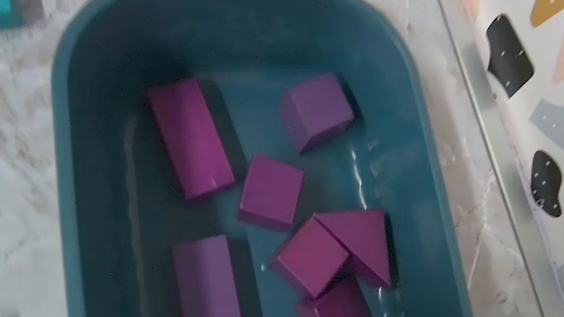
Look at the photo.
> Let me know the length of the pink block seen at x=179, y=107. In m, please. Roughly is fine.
~0.06 m.
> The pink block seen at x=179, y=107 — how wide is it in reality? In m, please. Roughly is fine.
~0.03 m.
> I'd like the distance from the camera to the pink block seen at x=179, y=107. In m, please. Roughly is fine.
~0.21 m.
